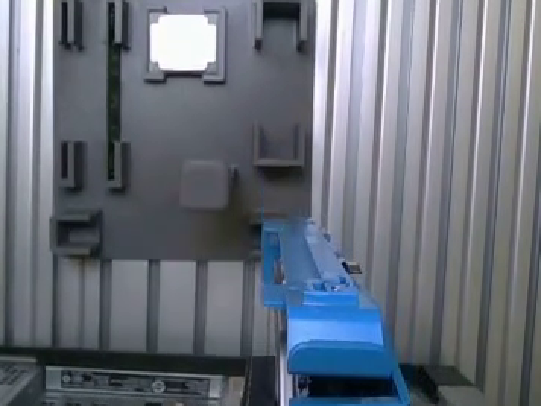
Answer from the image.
- What's the distance to the point at (101, 338) from the camera position? A rough figure will do.
- 19 inches
- How far away from the viewer does the point at (441, 251) sit? A rough figure will do.
- 20 inches
- Is the gap between the camera and the point at (385, 275) smaller than 12 inches? Write 1 for yes and 0 for no.
- 0
- At what distance from the camera does the point at (459, 101) appear? A rough figure will do.
- 20 inches
- Can you tell how far the point at (441, 274) is from the camera? A rough figure will do.
- 20 inches
- Distance between the point at (459, 101) and the point at (183, 111) please
A rough figure will do.
- 9 inches
- Checking: how far is the point at (183, 111) from my camera right now? A rough figure will do.
- 19 inches
